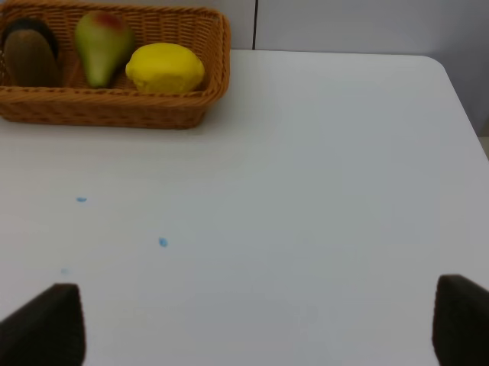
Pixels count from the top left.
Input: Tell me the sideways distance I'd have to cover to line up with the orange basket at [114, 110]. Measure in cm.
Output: left 13.3 centimeters
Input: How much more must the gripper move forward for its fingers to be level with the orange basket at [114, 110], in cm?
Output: 40.6 centimeters
